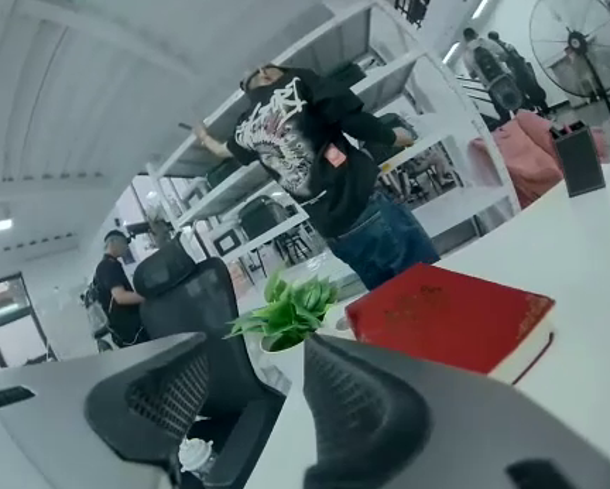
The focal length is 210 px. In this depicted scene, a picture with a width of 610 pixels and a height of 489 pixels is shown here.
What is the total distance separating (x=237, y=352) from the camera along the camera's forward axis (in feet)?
2.046

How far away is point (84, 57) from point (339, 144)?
2.124 meters

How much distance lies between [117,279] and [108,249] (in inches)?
13.48

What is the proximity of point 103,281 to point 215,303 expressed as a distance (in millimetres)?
1255

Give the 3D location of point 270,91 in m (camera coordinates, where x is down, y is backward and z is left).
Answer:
(-0.565, -0.672, 0.103)

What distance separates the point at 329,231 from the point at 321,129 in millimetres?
354

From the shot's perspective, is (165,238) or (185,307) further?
(165,238)

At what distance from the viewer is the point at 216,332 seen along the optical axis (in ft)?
2.116

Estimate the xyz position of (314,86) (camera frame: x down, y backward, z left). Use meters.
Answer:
(-0.522, -0.622, -0.054)

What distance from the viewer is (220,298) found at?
64.6 cm

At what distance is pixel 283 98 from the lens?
0.648 meters

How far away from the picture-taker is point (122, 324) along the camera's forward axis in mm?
1167

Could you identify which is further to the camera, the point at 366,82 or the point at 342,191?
the point at 366,82

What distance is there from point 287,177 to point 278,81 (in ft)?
1.206

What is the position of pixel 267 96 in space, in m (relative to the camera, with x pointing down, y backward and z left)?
(-0.544, -0.677, 0.115)

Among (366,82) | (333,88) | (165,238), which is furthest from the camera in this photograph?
(165,238)

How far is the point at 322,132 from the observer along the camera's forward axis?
667 mm

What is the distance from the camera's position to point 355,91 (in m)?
1.024

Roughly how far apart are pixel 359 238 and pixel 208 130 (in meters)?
1.251

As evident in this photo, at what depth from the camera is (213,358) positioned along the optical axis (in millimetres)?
647

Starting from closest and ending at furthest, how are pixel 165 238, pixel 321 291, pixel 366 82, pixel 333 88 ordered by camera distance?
pixel 321 291 → pixel 333 88 → pixel 366 82 → pixel 165 238

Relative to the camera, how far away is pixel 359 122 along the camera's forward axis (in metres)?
0.646
